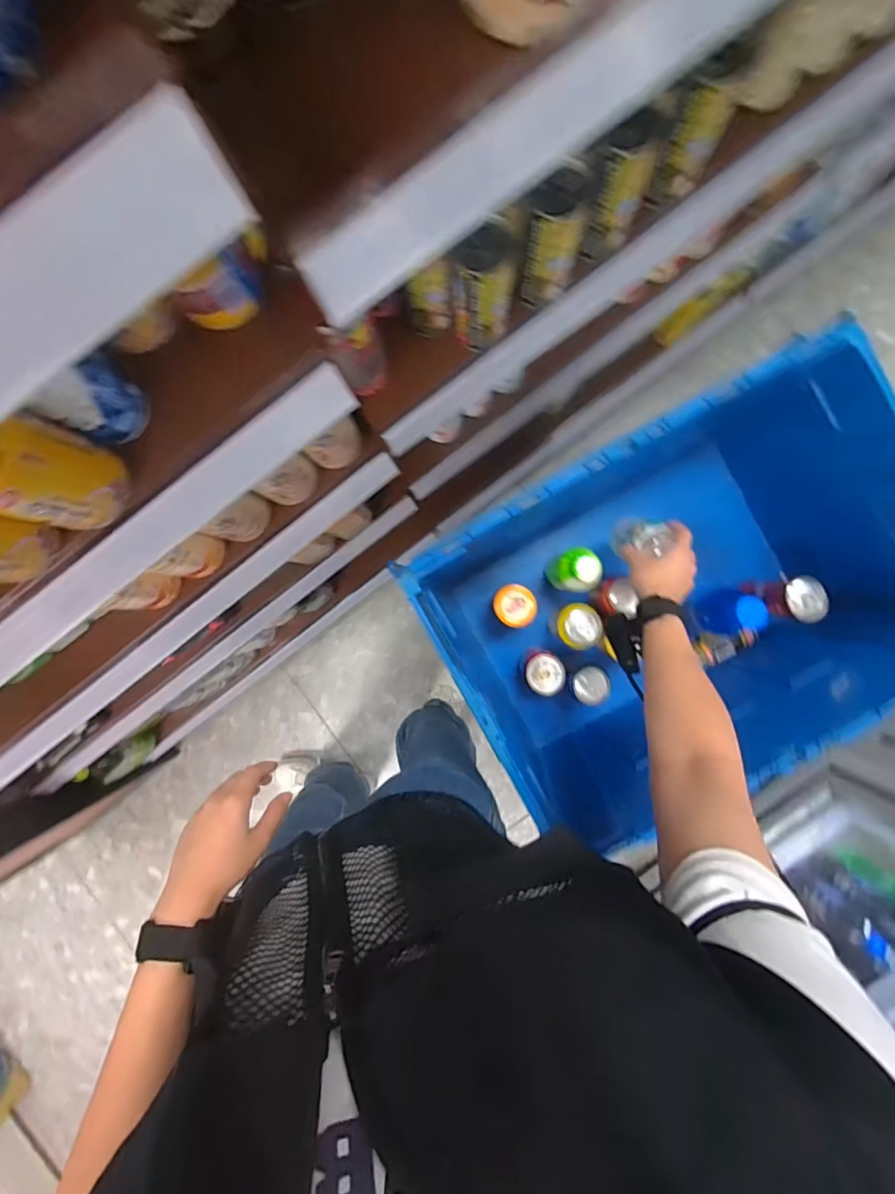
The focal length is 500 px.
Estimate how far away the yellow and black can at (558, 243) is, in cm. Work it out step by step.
Edges: (563, 166), (547, 305)
True size ≈ 13.5 cm
Size in the image = √((563 − 547)² + (305 − 166)²) = 140 px
Depth = focal length × true size / size in the image = 500 × 13.5 / 140 = 48.2 cm
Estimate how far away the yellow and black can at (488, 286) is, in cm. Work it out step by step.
Edges: (486, 221), (483, 351)
True size ≈ 12.6 cm
Size in the image = √((486 − 483)² + (351 − 221)²) = 130 px
Depth = focal length × true size / size in the image = 500 × 12.6 / 130 = 48.5 cm
